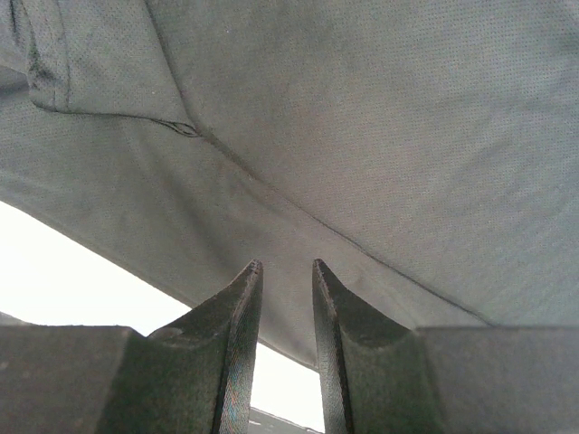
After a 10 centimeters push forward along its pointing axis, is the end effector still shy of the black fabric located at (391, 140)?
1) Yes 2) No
2) No

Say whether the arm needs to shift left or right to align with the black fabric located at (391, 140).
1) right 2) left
1) right

